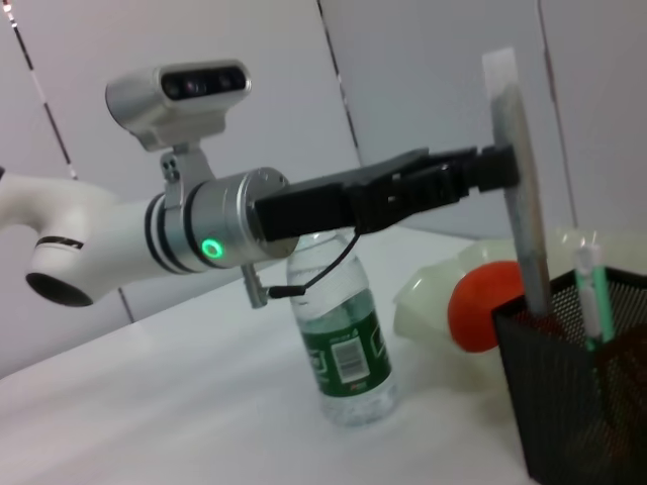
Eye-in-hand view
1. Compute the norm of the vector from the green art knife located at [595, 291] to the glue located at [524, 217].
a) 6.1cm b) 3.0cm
a
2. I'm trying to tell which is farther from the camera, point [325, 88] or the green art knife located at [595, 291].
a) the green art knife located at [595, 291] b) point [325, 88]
b
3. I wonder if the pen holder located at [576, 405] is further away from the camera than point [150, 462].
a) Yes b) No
b
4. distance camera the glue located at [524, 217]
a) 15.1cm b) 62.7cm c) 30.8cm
c
